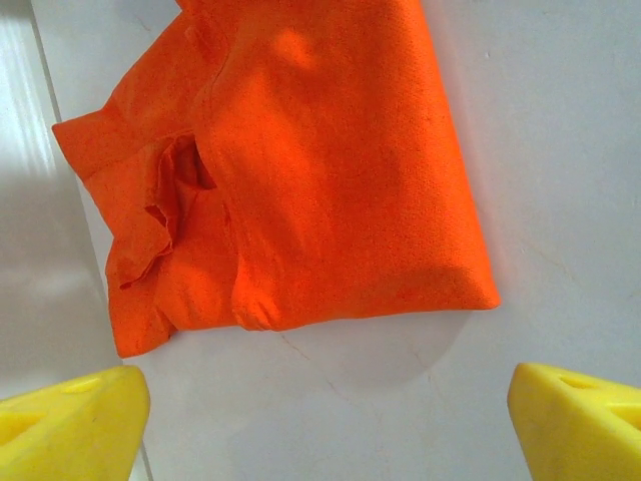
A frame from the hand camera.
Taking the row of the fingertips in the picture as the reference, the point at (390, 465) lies below it.
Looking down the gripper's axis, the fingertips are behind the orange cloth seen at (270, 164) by 16 cm.
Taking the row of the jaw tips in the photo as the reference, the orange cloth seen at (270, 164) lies above it.
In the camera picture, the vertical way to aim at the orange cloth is up.
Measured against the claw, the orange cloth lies left.
